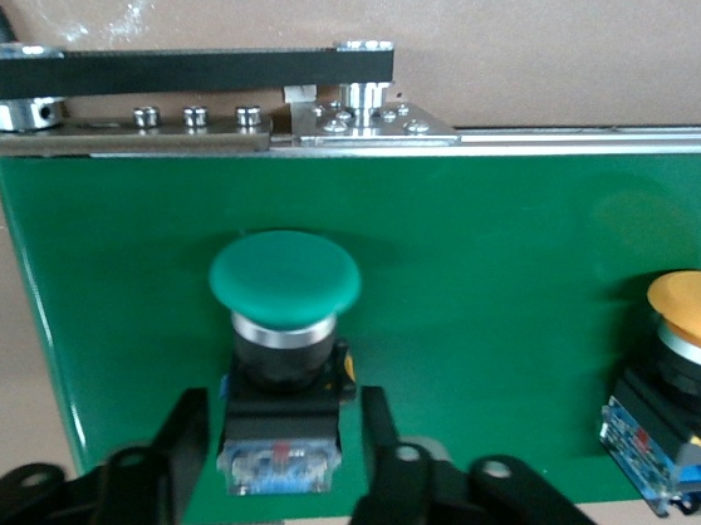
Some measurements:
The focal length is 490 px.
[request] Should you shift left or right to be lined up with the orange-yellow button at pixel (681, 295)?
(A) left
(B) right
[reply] B
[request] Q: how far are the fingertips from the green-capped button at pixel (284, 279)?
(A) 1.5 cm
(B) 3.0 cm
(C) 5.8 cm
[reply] C
